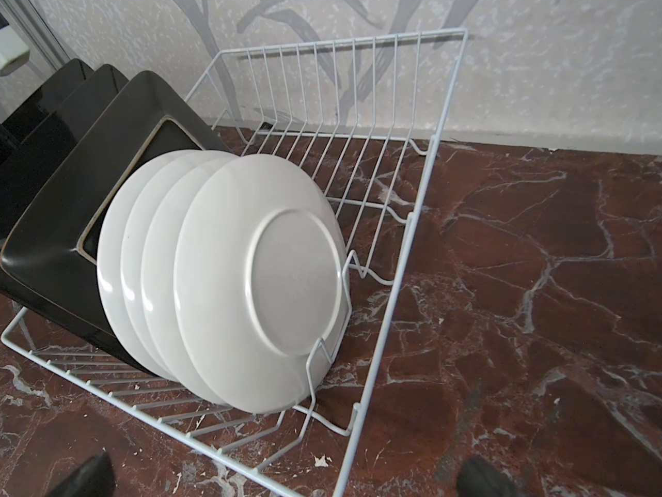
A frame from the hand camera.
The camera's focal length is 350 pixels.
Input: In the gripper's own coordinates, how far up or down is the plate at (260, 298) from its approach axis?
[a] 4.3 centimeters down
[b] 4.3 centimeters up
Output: a
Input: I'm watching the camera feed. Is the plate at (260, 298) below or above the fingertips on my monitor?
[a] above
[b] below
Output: a
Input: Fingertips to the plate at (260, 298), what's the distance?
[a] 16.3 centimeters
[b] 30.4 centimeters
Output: a
